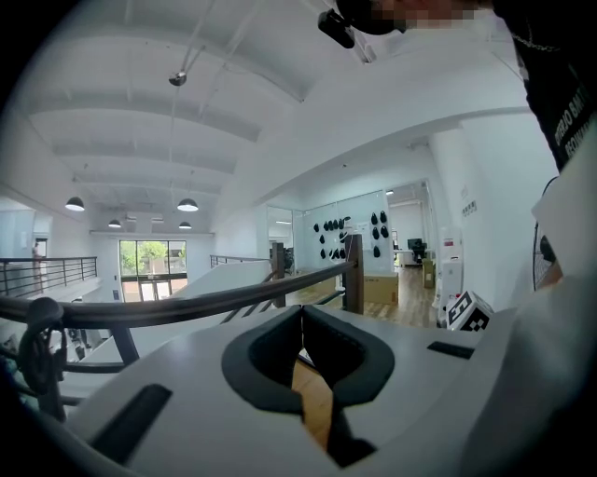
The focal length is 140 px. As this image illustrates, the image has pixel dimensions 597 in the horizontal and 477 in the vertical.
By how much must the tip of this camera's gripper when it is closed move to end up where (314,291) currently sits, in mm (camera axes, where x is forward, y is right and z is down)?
(3515, 372, 1385)

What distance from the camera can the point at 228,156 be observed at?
3210 mm

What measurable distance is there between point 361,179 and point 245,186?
2.695 m

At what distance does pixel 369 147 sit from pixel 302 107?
4.584 feet

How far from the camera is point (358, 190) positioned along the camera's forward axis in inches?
123.94

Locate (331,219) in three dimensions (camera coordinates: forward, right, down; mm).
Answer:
(3679, 823, -482)

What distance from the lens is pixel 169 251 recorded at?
4729 millimetres

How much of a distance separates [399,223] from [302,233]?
4.407 meters

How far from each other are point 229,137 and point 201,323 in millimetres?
3564

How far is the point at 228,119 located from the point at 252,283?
316.7 centimetres

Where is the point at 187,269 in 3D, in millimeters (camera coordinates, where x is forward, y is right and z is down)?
(5007, -4844, 1380)

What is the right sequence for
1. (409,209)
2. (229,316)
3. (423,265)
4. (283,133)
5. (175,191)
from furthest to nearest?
(409,209) > (175,191) > (423,265) > (283,133) > (229,316)

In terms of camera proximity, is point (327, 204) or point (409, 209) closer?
point (327, 204)

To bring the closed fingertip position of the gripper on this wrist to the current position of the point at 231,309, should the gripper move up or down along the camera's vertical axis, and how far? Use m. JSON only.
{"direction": "down", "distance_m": 0.228}

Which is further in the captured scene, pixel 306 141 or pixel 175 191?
pixel 175 191

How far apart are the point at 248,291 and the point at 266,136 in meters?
2.995

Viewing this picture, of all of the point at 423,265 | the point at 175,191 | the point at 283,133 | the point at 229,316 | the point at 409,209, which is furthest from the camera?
the point at 409,209

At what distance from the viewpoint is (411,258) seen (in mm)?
5007

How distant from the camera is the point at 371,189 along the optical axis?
2938 mm

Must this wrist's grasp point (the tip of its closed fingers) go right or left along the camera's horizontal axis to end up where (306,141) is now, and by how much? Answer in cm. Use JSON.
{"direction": "right", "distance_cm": 7.1}

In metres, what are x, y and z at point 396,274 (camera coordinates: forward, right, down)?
(2.381, 1.862, 0.716)

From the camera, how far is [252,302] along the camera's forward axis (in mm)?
543

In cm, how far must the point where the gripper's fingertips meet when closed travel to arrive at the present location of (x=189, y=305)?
49.8

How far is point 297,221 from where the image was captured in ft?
13.939

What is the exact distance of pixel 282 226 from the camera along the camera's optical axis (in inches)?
217.17

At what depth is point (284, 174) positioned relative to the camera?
200.9 centimetres

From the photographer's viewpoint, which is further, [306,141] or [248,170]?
[248,170]
